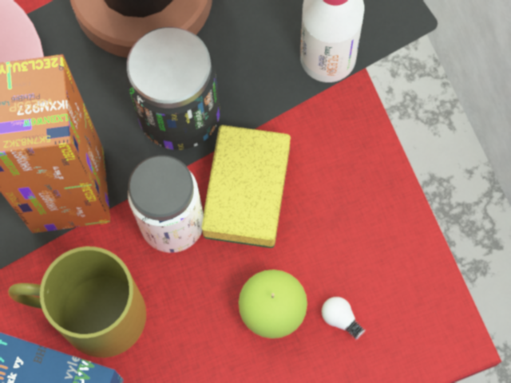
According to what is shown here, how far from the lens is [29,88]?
847 mm

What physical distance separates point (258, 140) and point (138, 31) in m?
0.161

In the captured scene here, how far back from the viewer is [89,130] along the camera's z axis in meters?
0.967

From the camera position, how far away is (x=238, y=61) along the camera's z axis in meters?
1.084

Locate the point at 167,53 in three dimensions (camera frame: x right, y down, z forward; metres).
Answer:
(-0.077, -0.121, 0.961)

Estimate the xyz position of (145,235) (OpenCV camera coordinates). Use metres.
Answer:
(-0.100, 0.040, 0.996)

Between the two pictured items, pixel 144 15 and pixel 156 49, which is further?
pixel 144 15

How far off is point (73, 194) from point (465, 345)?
0.377m

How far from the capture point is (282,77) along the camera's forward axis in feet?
3.536

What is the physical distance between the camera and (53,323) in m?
0.907

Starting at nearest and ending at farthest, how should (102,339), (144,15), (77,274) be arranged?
(102,339), (77,274), (144,15)

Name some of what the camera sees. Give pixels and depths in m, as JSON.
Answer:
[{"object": "bulb", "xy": [341, 316], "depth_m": 0.980}, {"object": "jar", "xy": [173, 88], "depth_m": 0.951}]

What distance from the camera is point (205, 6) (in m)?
1.072

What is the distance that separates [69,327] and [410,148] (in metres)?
0.975

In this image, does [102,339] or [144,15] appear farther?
[144,15]

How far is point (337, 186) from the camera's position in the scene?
104.3 cm

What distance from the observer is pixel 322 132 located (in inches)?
41.76

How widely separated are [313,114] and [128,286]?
244mm
